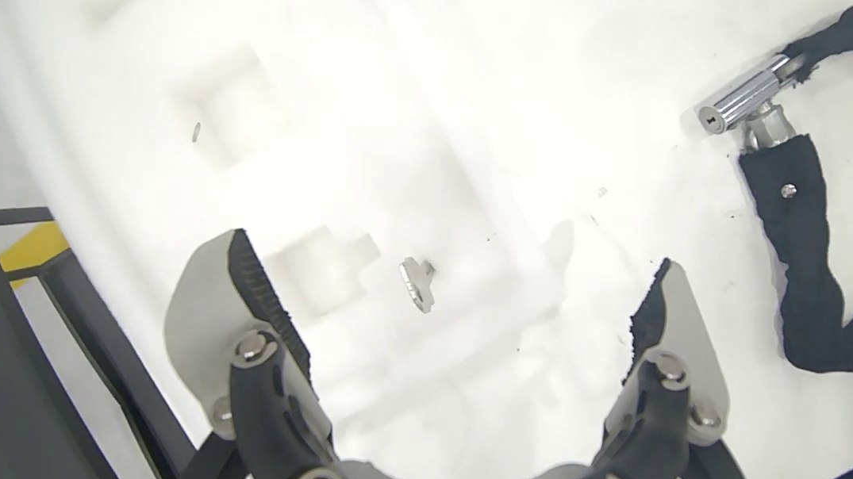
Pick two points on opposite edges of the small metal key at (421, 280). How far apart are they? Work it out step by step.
Real size: about 2.5 cm
Edge pixels: (412, 257), (431, 307)
Apparent size = sqrt((431 - 412)^2 + (307 - 257)^2) = 53 px
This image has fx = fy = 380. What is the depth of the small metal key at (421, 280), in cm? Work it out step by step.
Distance = focal length * real size / apparent size = 380 * 2.5 / 53 = 17.9 cm
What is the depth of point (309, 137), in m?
0.172
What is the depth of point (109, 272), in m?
0.170
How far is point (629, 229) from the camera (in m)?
0.212
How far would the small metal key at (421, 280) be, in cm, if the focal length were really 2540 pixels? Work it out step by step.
Distance = focal length * real size / apparent size = 2540 * 2.5 / 53 = 119.8 cm
